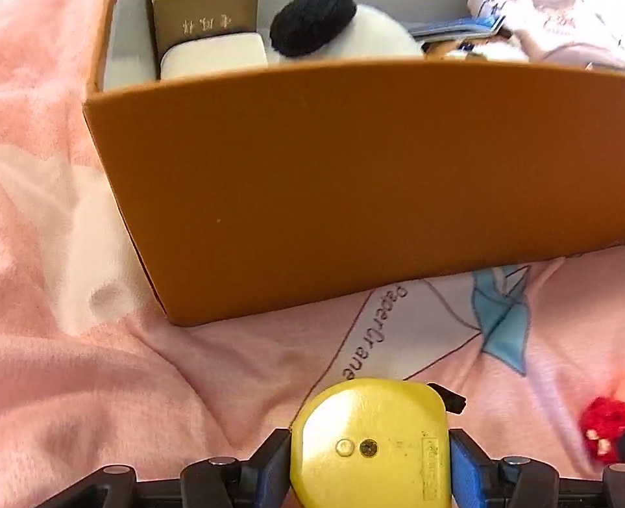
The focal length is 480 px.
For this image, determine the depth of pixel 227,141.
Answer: Approx. 11.8 cm
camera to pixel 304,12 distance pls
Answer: Approx. 18.3 cm
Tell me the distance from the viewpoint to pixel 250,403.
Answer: Approx. 17.6 cm
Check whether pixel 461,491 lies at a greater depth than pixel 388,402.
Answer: No
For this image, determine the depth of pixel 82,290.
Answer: Approx. 17.2 cm
